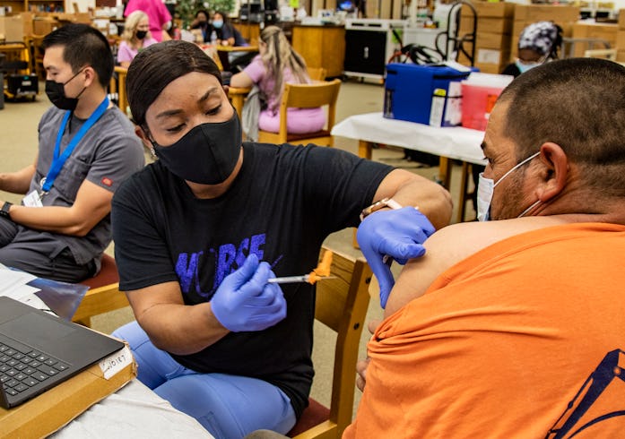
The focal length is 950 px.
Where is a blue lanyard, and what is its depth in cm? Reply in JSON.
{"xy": [72, 143], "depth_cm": 242.5}
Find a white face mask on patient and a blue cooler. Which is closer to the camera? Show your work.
White face mask on patient: at (490, 188), depth ≈ 141.1 cm
Blue cooler: at (424, 93), depth ≈ 349.9 cm
Comparison: 141.1 < 349.9
Answer: white face mask on patient
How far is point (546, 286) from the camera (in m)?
1.147
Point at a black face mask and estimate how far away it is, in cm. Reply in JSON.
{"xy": [204, 152], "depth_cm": 175.3}
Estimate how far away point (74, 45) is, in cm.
254.7
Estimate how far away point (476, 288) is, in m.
1.179
